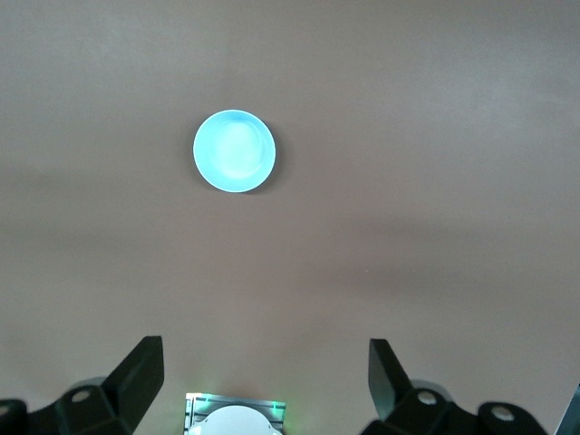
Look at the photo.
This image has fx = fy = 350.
The photo places pixel [150, 62] at a depth of 20.3 in.
The camera's distance to pixel [249, 388] comes out to 26.4 in.
From the lens, pixel [420, 88] is about 21.2 in away.
From the lens, pixel [531, 282] is about 24.8 in away.
